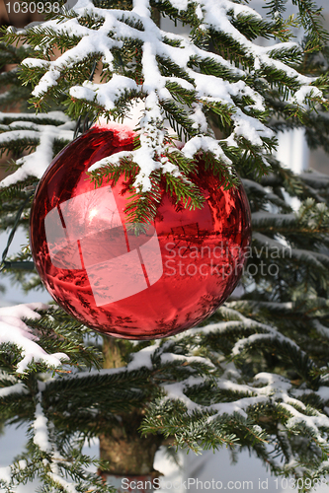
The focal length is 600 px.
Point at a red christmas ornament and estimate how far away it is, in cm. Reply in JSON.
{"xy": [128, 260], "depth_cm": 52.3}
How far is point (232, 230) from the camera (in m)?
0.564
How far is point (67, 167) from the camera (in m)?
0.560
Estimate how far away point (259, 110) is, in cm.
55.5
